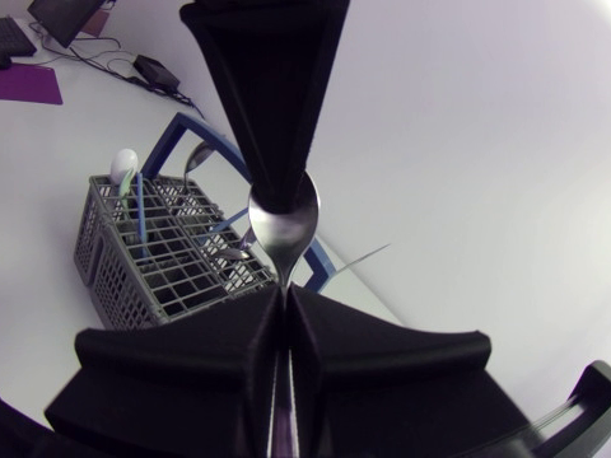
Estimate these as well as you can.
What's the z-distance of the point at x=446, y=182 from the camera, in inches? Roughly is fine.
Roughly 27 in.
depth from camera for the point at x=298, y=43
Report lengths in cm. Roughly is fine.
Somewhere near 7 cm.
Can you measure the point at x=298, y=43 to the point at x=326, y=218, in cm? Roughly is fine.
My estimate is 75 cm.
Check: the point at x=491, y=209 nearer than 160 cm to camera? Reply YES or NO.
YES
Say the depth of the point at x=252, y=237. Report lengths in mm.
The point at x=252, y=237 sits about 290 mm away.
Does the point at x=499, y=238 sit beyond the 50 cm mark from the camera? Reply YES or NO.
YES
